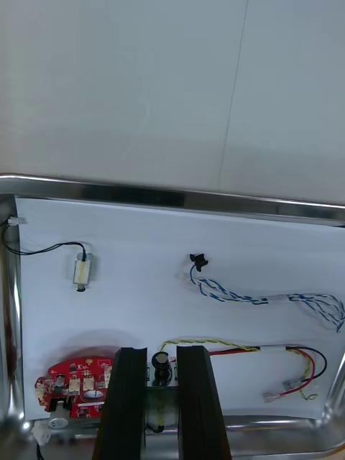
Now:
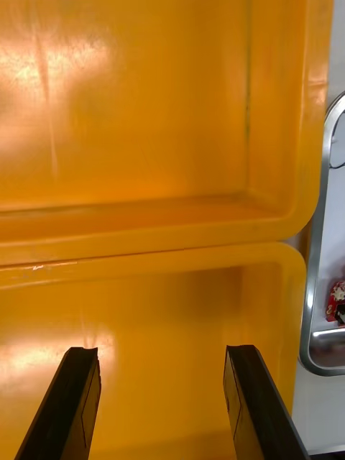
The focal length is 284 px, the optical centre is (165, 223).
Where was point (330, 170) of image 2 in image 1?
[25, 258]
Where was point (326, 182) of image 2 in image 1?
[18, 271]
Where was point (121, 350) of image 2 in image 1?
out of view
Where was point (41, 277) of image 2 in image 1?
out of view
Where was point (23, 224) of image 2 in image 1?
out of view
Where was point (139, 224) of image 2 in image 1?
out of view
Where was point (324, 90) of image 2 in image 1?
out of view
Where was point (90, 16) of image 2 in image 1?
out of view
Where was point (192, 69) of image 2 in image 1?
out of view
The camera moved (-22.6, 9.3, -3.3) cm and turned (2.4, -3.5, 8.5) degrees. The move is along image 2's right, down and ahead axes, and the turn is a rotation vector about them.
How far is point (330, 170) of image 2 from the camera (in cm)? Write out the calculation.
Same point in image 1: (25, 258)
Lens distortion: small
With the camera's turn undone = (25, 258) rotated by (-2.4, 3.5, -8.5) degrees = (52, 288)
Shift in x = 52 - 330 = -278 px
Pixels from centre = 52 - 165 = -113 px
Depth = (focal length * move right - pixels from centre * move ahead) / shift = (284 * (-22.6) - (-113) * (-3.3)) / (-278) = (-6418.4 - 372.9) / (-278) = -6791.3 / (-278) = 24.4 cm
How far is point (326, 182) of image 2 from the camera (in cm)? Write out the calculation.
Same point in image 1: (18, 271)
Lens distortion: small
With the camera's turn undone = (18, 271) rotated by (-2.4, 3.5, -8.5) degrees = (47, 301)
Shift in x = 47 - 326 = -279 px
Pixels from centre = 47 - 165 = -118 px
Depth = (focal length * move right - pixels from centre * move ahead) / shift = (284 * (-22.6) - (-118) * (-3.3)) / (-279) = (-6418.4 - 389.4) / (-279) = -6807.8 / (-279) = 24.4 cm
